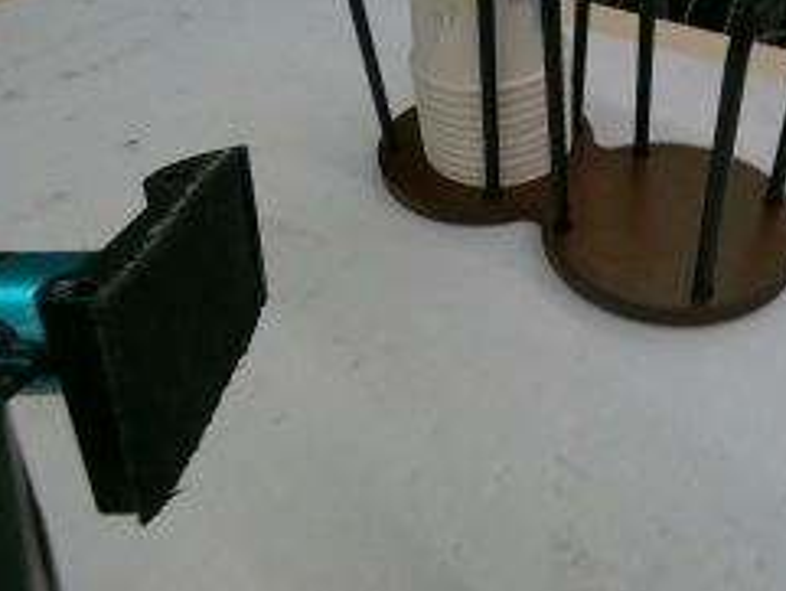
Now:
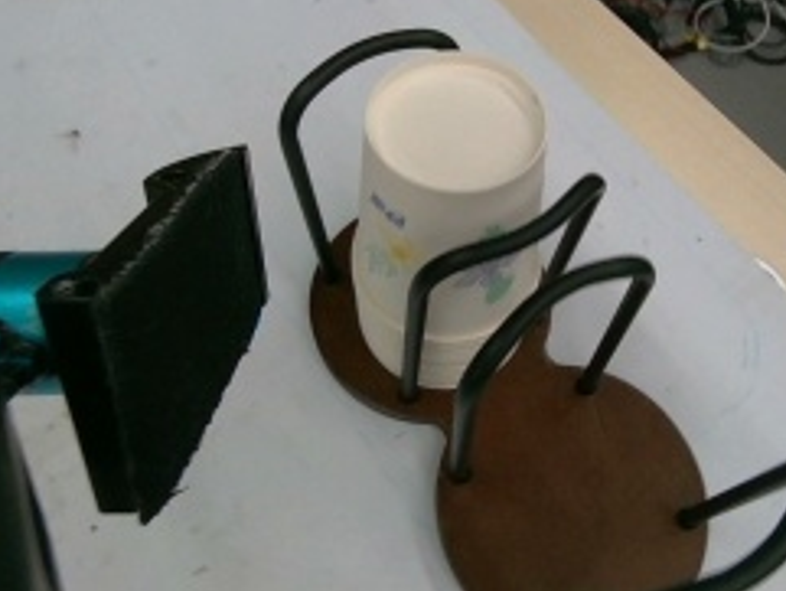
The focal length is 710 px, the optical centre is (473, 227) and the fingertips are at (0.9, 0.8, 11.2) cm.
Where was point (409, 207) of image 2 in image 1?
out of view
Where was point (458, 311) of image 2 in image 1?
[519, 49]
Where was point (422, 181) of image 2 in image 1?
out of view
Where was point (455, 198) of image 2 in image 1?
out of view
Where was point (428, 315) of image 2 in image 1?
[497, 54]
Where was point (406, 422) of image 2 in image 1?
[499, 225]
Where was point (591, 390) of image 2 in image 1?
[647, 154]
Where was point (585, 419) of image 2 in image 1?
[653, 171]
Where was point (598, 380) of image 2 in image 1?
[648, 145]
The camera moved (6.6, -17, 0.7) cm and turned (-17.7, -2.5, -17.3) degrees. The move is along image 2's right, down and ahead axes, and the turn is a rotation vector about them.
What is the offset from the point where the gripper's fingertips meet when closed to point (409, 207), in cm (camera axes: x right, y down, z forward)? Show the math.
Same point in image 1: out of view, so can't triangulate
Depth by eye ≈ 19.7 cm
Right of the camera = (x − centre x) × depth ÷ focal length = (409 − 473) × 19.7 ÷ 710 = -1.8 cm
Down from the camera = (y − centre y) × depth ÷ focal length = (207 − 227) × 19.7 ÷ 710 = -0.6 cm
Offset = (right, down, depth) − fingertips = (-1.8, -0.6, 19.7) − (0.9, 0.8, 11.2) = (-2.7, -1.4, 8.5) cm
Between the fingers? no
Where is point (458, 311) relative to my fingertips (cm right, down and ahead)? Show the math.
Same point in image 1: (519, 49)
Lens distortion: small
Corrected for the turn = (519, 49) rotated by (17.7, 2.5, 17.3) degrees = (653, -179)
Disparity in y = -179 − 311 = -490 px
Pixels from centre = -179 − 227 = -406 px
Depth = (focal length × move down − pixels from centre × move ahead) ÷ disparity = (710 × (-17) − (-406) × 0.7) ÷ (-490) = (-12070 − (-284.2)) ÷ (-490) = -11785.8 ÷ (-490) = 24.1 cm
Right of the camera = (x − centre x) × depth ÷ focal length = (458 − 473) × 24.1 ÷ 710 = -0.5 cm
Down from the camera = (y − centre y) × depth ÷ focal length = (311 − 227) × 24.1 ÷ 710 = 2.9 cm
Offset = (right, down, depth) − fingertips = (-0.5, 2.9, 24.1) − (0.9, 0.8, 11.2) = (-1.4, 2.1, 12.9) cm
Between the fingers? no
